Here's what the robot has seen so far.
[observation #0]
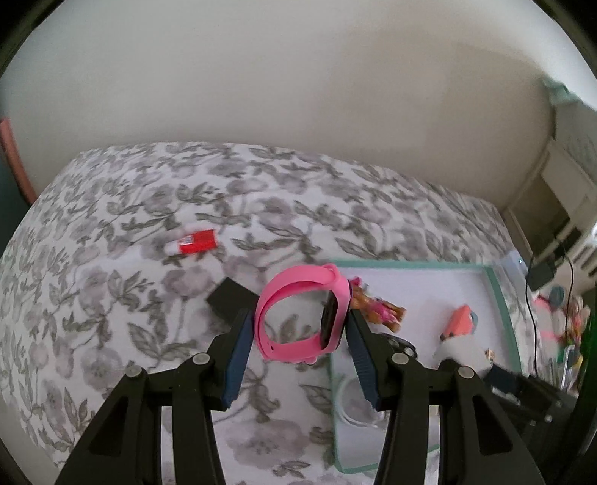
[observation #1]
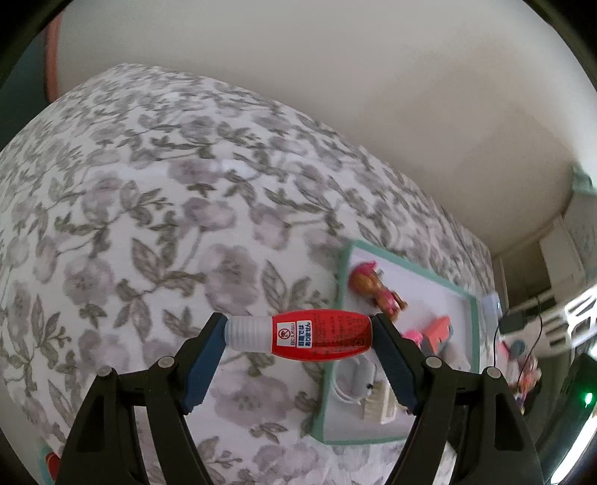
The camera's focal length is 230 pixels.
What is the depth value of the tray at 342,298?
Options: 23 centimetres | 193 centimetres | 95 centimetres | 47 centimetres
23 centimetres
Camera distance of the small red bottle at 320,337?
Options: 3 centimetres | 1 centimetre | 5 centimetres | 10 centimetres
10 centimetres
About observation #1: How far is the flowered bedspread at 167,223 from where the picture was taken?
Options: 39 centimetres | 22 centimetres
22 centimetres
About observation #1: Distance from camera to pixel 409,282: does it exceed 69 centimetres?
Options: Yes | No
No
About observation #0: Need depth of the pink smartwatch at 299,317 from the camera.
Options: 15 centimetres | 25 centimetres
25 centimetres
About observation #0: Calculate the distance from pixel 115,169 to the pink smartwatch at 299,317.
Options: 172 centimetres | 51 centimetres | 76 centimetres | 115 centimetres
51 centimetres
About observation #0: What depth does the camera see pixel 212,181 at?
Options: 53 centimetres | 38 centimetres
38 centimetres
